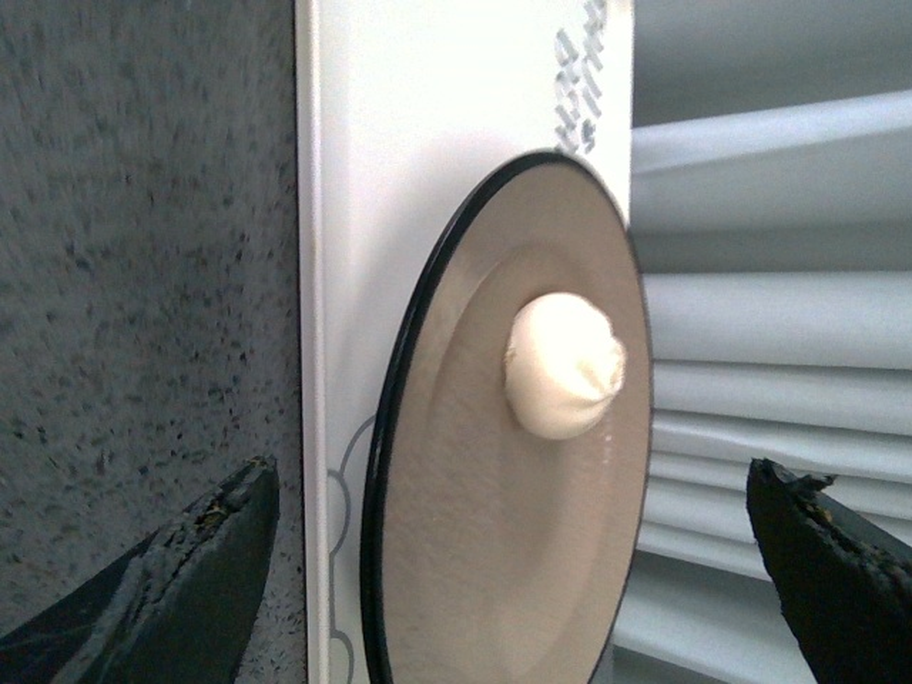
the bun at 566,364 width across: 4.7 cm
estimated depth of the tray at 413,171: 21.4 cm
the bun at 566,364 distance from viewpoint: 21.1 cm
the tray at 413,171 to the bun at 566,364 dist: 9.2 cm
